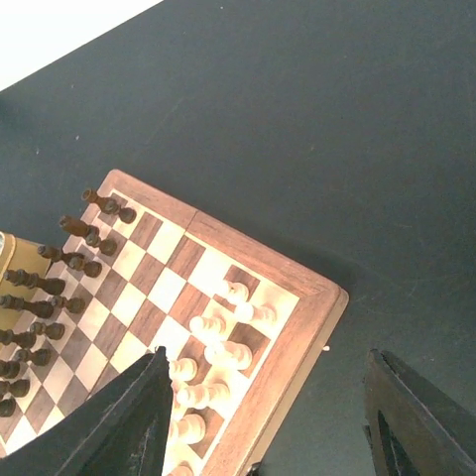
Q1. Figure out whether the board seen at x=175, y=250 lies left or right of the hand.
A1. left

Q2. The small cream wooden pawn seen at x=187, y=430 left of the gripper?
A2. yes

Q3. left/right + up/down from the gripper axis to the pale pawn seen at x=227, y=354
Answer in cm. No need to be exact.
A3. left by 2 centimetres, down by 10 centimetres

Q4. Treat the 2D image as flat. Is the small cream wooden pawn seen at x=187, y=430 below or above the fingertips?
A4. below

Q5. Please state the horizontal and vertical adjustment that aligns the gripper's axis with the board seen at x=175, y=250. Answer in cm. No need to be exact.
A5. left by 8 centimetres, down by 8 centimetres

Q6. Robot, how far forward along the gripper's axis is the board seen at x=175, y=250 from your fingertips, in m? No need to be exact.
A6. 0.22 metres

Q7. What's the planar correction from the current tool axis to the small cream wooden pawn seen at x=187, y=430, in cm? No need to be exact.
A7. left by 5 centimetres, down by 15 centimetres

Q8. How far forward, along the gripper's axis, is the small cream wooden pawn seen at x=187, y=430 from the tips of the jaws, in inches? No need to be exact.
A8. 4 inches

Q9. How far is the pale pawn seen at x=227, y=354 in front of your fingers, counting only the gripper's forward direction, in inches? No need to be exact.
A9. 4 inches

